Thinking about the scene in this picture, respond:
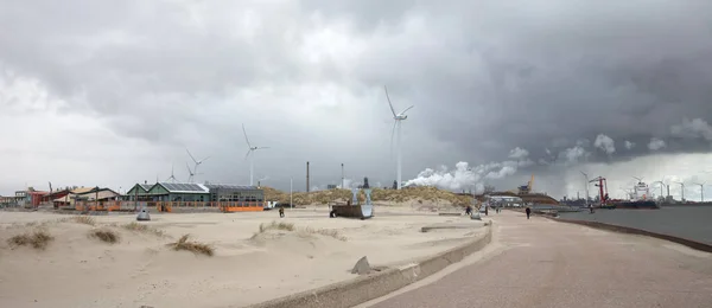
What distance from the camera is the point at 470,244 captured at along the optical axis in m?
17.5

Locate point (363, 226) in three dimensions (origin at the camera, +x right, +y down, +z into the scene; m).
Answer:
(0.52, 4.97, 34.31)

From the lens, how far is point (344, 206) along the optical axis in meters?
57.6

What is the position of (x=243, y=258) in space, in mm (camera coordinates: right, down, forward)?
(-2700, 2529, 12141)

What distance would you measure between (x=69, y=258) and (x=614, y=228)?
3423cm

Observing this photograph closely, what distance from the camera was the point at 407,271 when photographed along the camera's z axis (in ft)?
35.8

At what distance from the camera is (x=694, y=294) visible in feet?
30.1

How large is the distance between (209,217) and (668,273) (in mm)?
43678

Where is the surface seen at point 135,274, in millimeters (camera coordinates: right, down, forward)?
(-4345, 2378, 9953)

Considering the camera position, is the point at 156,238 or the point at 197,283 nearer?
the point at 197,283

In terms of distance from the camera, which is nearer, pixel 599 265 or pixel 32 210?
pixel 599 265

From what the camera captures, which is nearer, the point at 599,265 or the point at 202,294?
the point at 202,294

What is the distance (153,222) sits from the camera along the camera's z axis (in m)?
34.2

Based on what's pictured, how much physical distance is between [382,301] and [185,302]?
3.28m

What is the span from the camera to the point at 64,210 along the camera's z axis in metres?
67.2

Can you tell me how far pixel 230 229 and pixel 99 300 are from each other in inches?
781

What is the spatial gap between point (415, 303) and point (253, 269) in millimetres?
4571

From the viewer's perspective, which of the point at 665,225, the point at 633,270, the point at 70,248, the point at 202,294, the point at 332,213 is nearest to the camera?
the point at 202,294

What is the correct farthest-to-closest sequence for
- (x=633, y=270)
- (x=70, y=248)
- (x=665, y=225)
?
1. (x=665, y=225)
2. (x=633, y=270)
3. (x=70, y=248)

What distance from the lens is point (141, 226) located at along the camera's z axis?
14.3m

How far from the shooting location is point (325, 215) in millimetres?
68000

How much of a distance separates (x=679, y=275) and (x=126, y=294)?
12.0m

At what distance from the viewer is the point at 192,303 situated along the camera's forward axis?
763 cm
